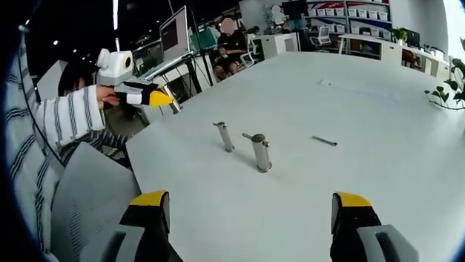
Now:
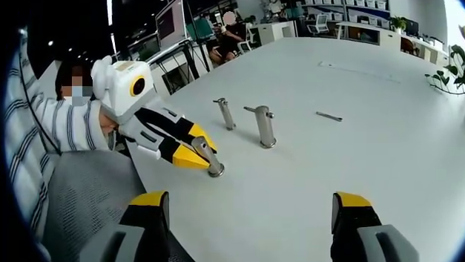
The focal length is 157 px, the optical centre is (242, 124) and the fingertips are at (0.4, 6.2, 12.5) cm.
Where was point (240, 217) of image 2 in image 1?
[235, 235]
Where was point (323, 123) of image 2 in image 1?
[318, 147]
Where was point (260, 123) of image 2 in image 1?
[257, 150]
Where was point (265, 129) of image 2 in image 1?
[262, 155]
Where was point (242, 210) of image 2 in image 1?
[238, 229]
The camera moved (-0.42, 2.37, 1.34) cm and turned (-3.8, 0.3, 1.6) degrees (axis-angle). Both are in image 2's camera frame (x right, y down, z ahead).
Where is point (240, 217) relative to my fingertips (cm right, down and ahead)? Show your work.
Same point in image 1: (235, 235)
Lens distortion: too large to triangulate
Depth ≈ 16.0 cm
Right of the camera ≈ -0.3 cm
Down from the camera ≈ 10.8 cm
Offset = (right, down, depth) − fingertips = (-0.3, 10.8, 16.0) − (0.4, 6.2, 12.5) = (-0.7, 4.6, 3.5) cm
Between the fingers? no
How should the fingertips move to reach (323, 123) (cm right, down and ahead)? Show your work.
Same point in image 1: (318, 147)
Lens distortion: too large to triangulate
Depth ≈ 24.7 cm
Right of the camera ≈ 13.9 cm
Down from the camera ≈ -0.3 cm
Offset = (right, down, depth) − fingertips = (13.9, -0.3, 24.7) − (0.4, 6.2, 12.5) = (13.5, -6.5, 12.2) cm
Between the fingers? no
